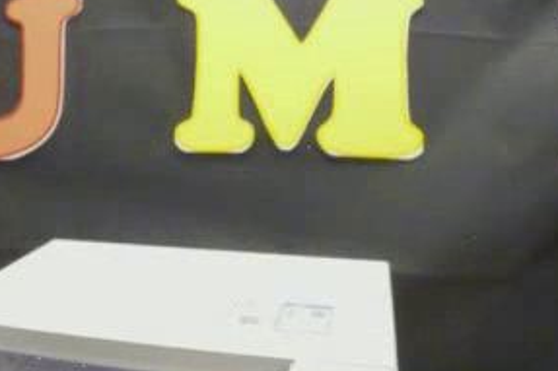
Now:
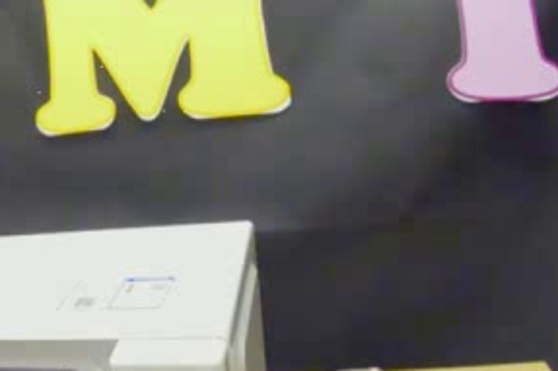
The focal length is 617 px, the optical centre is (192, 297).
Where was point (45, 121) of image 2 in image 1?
[183, 137]
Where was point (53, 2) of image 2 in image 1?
[205, 22]
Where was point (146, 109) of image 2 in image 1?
[285, 139]
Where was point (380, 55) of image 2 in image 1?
[511, 116]
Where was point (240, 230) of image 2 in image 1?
[380, 269]
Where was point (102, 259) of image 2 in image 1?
[251, 280]
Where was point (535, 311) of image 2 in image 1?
out of view
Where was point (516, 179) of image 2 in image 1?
out of view
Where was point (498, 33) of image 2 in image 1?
out of view
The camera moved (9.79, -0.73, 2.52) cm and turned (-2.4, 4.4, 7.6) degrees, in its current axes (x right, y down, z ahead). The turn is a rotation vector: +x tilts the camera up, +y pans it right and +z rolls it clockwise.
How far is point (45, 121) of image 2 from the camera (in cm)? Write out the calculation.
In image 1: (183, 137)
Lens distortion: too large to triangulate
Depth ≈ 86.3 cm
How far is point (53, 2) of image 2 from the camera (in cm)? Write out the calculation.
In image 1: (205, 22)
Lens distortion: too large to triangulate
Depth ≈ 79.5 cm
